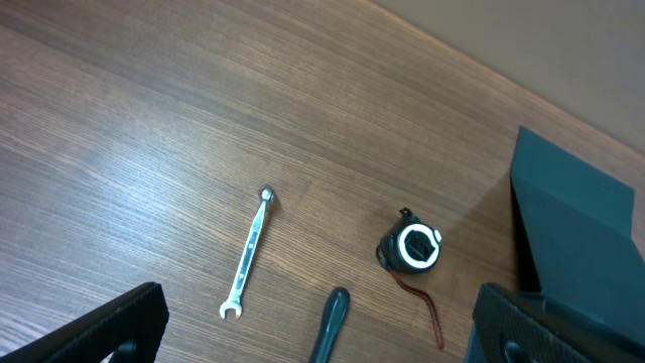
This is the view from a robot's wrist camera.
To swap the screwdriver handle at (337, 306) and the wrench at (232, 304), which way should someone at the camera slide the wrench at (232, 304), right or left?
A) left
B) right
B) right
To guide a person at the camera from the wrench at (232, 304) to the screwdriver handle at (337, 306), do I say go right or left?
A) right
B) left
A) right
